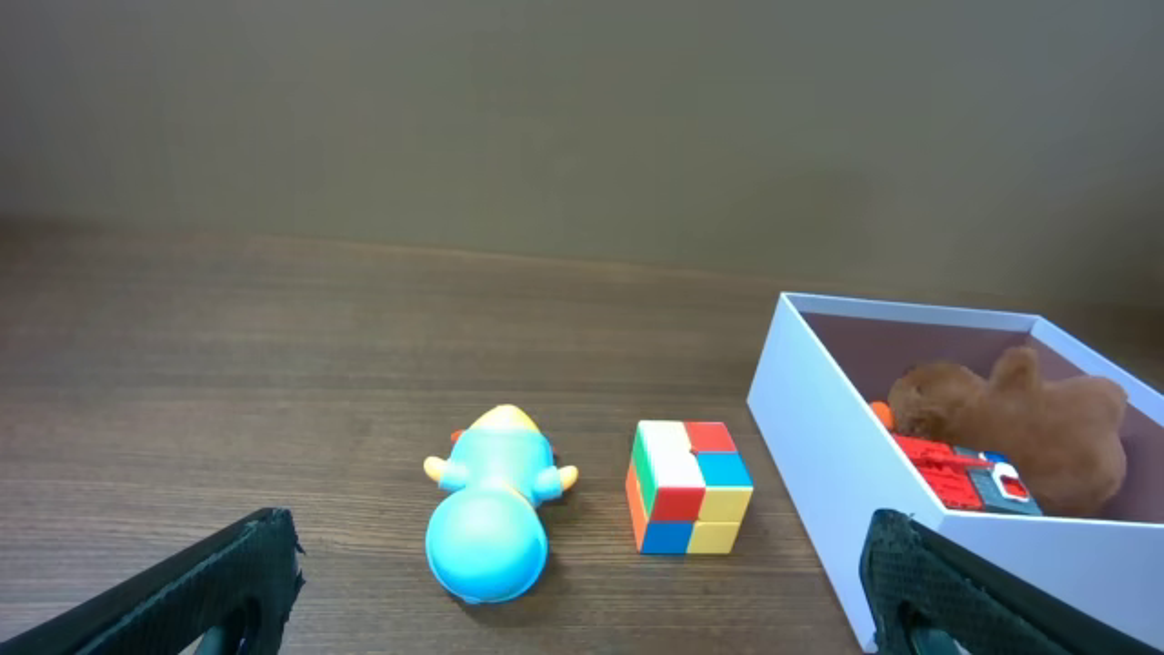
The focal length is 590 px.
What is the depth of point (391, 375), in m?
0.41
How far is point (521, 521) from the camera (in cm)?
25.5
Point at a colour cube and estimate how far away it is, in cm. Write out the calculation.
Pixel: (688, 481)
Opposite edges: (689, 423), (689, 552)
Apparent span = 552 - 423 = 129 px
Physical span ~ 6.6 cm
Depth = focal length * physical span / apparent span = 590 * 6.6 / 129 = 30.2 cm
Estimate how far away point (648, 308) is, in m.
0.55
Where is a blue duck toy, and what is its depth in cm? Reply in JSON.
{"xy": [486, 546], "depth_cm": 24.7}
